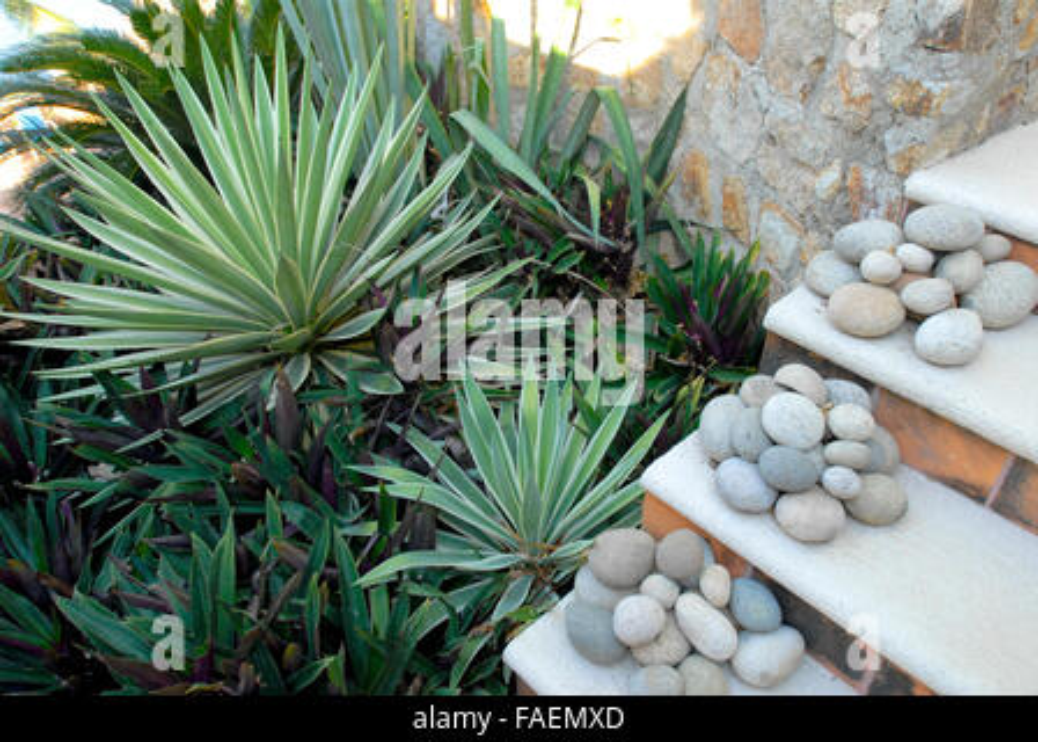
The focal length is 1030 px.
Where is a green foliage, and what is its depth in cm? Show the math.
Position in the image: (520, 490)
Opposite edges: (362, 580), (663, 420)
Apparent span = sqrt((663 - 362)**2 + (580 - 420)**2) = 341 px
True span ~ 62.7 cm
Depth = focal length * true span / apparent span = 1030 * 62.7 / 341 = 189.4 cm
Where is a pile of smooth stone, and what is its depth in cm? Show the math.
Position in the image: (677, 617)
Opposite edges: (578, 580), (800, 662)
Apparent span = sqrt((800 - 578)**2 + (662 - 580)**2) = 237 px
True span ~ 36.4 cm
Depth = focal length * true span / apparent span = 1030 * 36.4 / 237 = 158.2 cm
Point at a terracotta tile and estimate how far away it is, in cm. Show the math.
Position in the image: (941, 446)
Opposite edges: (876, 404), (997, 483)
Apparent span = sqrt((997 - 876)**2 + (483 - 404)**2) = 145 px
True span ~ 23.2 cm
Depth = focal length * true span / apparent span = 1030 * 23.2 / 145 = 164.8 cm
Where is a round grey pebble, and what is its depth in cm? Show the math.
Position in the image: (944, 228)
Opposite edges: (904, 226), (983, 230)
Apparent span = sqrt((983 - 904)**2 + (230 - 226)**2) = 79 px
True span ~ 13.4 cm
Depth = focal length * true span / apparent span = 1030 * 13.4 / 79 = 174.7 cm
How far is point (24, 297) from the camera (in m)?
2.397
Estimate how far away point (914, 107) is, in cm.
188.4
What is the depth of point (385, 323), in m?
2.098
